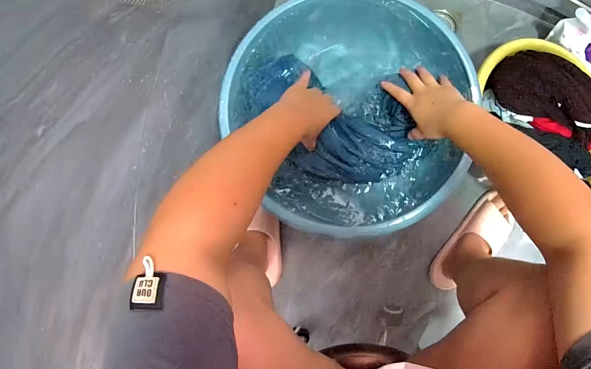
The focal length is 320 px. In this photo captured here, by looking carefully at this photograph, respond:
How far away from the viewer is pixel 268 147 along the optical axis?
1.090 ft

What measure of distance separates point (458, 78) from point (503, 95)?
133 millimetres

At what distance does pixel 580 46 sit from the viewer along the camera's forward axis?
1.490ft

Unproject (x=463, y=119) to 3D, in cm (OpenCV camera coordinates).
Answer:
(20.2, -8.3, 34.3)

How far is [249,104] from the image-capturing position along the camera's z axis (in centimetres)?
56.2

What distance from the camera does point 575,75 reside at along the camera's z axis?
1.366 ft

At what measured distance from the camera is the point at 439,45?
1.608 feet

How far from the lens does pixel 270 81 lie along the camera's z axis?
1.841 feet

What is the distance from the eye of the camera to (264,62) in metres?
0.560

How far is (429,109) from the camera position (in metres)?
0.399

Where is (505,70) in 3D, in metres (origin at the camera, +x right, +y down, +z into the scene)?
(0.407, -0.239, 0.502)

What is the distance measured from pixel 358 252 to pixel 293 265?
151mm

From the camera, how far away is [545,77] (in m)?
0.456

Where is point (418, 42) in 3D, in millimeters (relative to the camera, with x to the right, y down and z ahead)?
(218, -269, 516)
